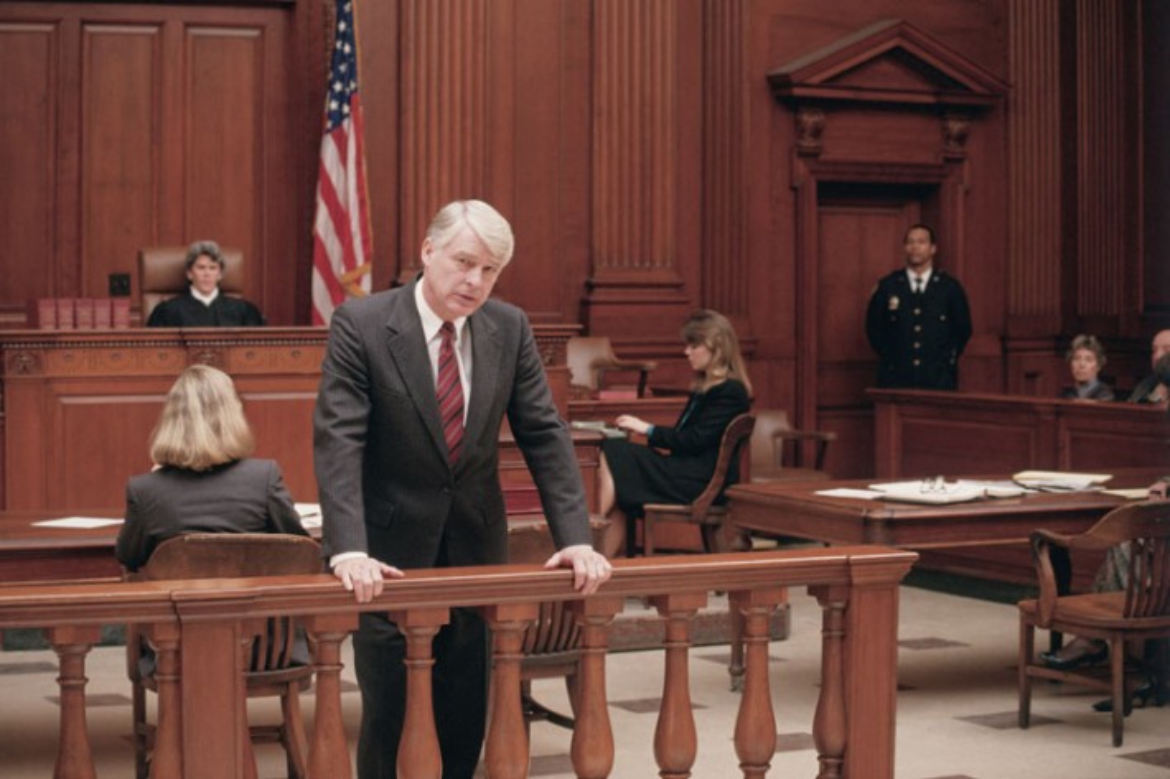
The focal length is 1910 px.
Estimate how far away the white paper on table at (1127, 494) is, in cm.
748.4
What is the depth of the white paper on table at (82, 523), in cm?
643.2
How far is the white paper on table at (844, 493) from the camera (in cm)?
731.6
